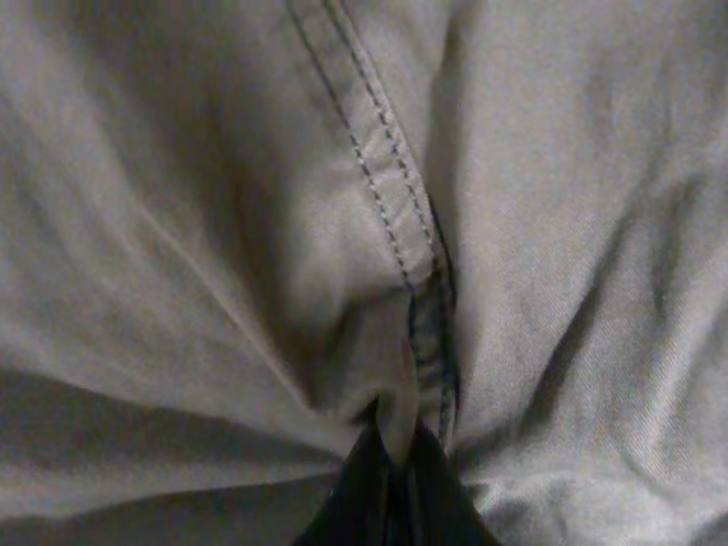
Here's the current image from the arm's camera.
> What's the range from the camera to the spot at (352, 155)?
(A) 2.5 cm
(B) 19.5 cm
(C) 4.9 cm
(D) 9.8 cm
(D) 9.8 cm
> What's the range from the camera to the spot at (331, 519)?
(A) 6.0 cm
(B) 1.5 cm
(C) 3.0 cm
(A) 6.0 cm
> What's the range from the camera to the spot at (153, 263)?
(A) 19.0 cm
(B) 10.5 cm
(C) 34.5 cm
(B) 10.5 cm
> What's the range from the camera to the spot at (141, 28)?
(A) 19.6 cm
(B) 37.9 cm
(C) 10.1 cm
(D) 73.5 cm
(C) 10.1 cm
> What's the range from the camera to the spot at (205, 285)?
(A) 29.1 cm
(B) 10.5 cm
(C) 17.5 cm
(B) 10.5 cm
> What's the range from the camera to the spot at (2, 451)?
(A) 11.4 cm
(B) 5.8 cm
(A) 11.4 cm
